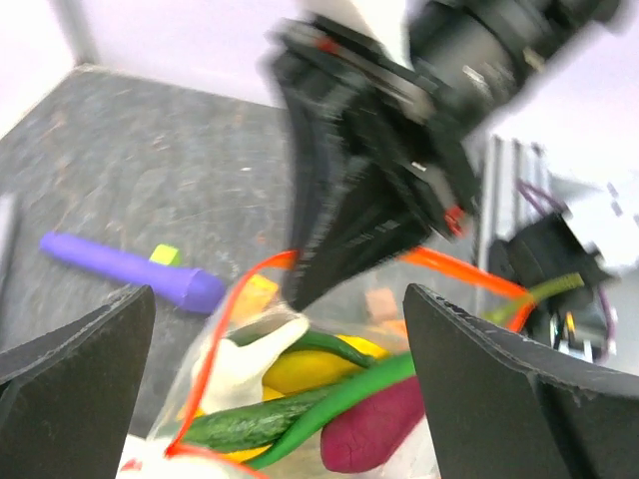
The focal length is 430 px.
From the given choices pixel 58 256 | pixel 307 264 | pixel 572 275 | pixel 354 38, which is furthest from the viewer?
pixel 58 256

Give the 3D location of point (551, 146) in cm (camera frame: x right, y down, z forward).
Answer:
(35.5, -14.4, 69.1)

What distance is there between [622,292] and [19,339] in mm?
701

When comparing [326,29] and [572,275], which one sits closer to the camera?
[326,29]

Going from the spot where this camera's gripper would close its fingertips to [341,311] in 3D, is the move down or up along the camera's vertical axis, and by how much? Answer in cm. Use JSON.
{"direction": "down", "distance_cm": 6.4}

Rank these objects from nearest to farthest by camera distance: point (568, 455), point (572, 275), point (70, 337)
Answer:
point (568, 455)
point (70, 337)
point (572, 275)

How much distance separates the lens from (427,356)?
0.128m

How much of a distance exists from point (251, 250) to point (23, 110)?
46.2 centimetres

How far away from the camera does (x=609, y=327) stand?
1.683ft

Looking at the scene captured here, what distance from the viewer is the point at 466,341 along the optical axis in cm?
10.1

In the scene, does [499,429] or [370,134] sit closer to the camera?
[499,429]

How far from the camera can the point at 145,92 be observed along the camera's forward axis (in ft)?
2.305

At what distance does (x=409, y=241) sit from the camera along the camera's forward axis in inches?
8.36

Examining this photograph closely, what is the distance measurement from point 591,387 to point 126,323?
0.107m

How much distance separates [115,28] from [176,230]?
0.419m

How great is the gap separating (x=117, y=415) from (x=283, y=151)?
22.21 inches

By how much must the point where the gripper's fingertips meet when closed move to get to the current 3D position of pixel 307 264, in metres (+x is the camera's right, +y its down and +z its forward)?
(0.008, -0.007, 0.054)

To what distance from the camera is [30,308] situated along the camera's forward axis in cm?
46.1

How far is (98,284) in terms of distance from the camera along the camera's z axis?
0.488 m

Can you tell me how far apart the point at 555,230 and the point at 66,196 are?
58.1 centimetres

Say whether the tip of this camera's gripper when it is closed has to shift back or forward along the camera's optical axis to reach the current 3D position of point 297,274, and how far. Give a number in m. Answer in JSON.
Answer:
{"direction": "forward", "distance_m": 0.058}

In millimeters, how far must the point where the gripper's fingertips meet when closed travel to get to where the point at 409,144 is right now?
76

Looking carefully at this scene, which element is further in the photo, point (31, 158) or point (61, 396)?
point (31, 158)

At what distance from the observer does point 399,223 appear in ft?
0.676

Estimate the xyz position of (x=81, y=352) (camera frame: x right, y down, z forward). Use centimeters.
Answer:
(-5.3, 2.5, 9.1)

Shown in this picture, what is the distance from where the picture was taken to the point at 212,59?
70.8 centimetres

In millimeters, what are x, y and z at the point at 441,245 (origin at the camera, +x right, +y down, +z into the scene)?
(156, 8, 570)
